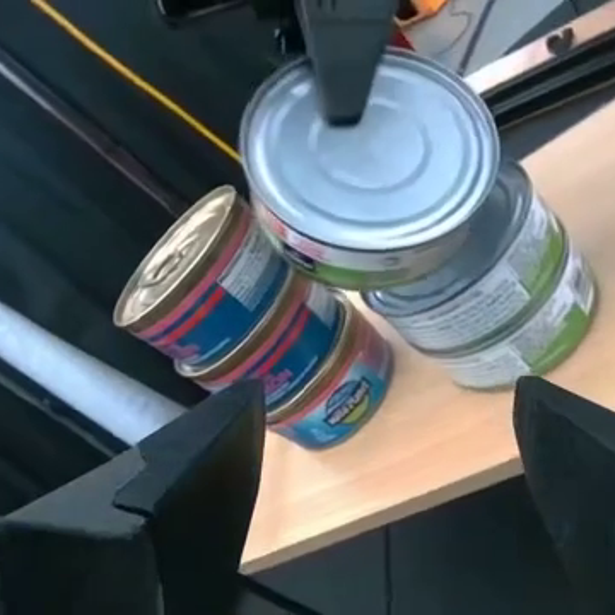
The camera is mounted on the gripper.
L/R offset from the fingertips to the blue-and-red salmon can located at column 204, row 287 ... left by 6.8 cm
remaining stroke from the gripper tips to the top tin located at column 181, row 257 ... 15.3 cm
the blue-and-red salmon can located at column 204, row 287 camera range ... 24.0 cm
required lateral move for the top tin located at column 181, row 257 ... left
